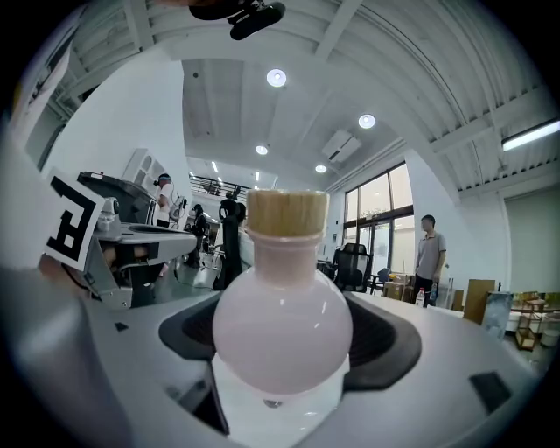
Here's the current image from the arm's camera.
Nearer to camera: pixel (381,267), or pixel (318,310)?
Pixel (318,310).
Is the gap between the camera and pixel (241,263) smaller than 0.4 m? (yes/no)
No.
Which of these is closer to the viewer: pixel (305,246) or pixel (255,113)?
Pixel (305,246).
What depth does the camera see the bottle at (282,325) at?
0.06 m.
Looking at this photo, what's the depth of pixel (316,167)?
6.18 m.
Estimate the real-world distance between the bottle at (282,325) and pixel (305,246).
0.04 m.
